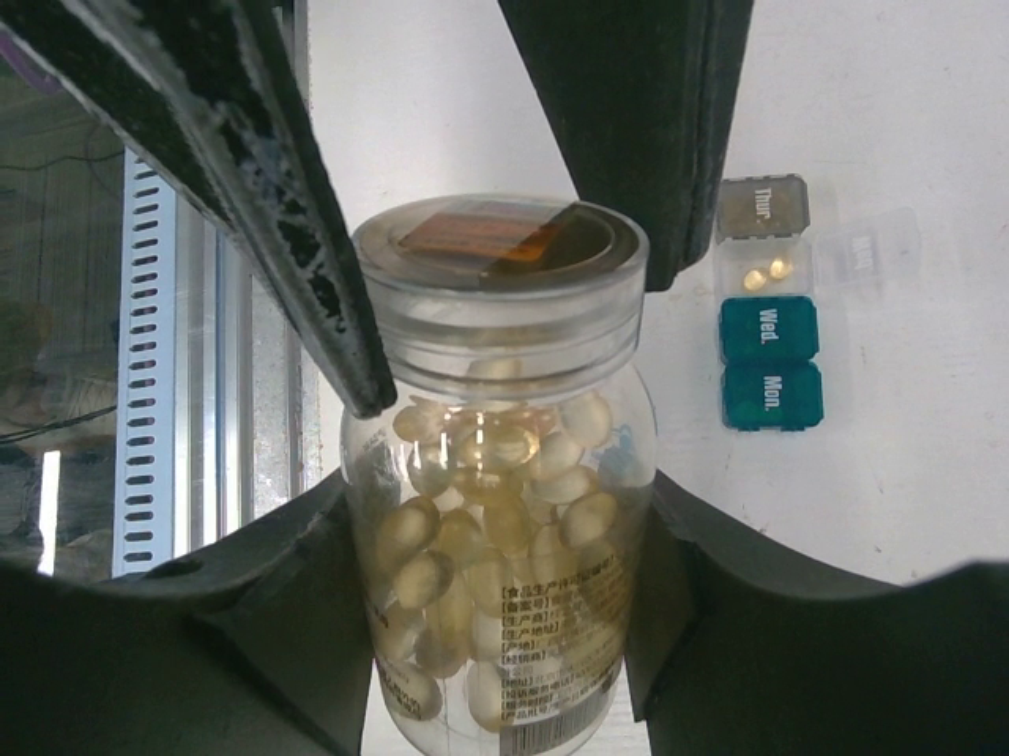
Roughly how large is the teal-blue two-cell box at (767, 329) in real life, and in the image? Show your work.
Actual span ≈ 4.0 cm
Endpoints: (719, 332), (816, 327)
Apparent span = √((816 − 719)² + (332 − 327)²) = 97 px
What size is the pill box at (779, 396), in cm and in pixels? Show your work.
Actual span ≈ 4.0 cm
Endpoints: (722, 396), (822, 396)
Apparent span = 822 − 722 = 100 px
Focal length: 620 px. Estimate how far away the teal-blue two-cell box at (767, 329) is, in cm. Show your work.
Distance = focal length × actual span ÷ apparent span = 620 × 4.0 ÷ 97 = 25.6 cm
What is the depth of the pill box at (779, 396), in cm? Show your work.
Distance = focal length × actual span ÷ apparent span = 620 × 4.0 ÷ 100 = 24.8 cm
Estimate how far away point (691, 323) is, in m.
0.294
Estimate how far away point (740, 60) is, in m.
0.072
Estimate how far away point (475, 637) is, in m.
0.092
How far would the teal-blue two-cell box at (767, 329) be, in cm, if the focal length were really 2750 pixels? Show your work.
Distance = focal length × actual span ÷ apparent span = 2750 × 4.0 ÷ 97 = 113.4 cm
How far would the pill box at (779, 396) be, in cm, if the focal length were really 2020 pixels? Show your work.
Distance = focal length × actual span ÷ apparent span = 2020 × 4.0 ÷ 100 = 80.8 cm
